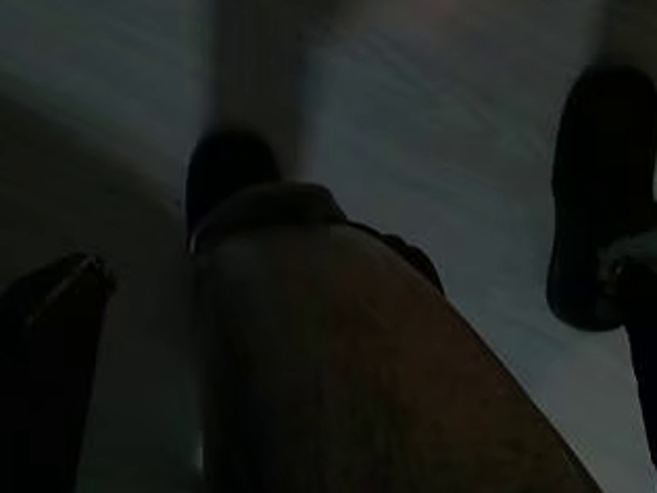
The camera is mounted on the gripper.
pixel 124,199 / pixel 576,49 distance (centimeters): 34.1
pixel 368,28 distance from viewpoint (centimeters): 59.0
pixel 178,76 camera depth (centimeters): 57.9
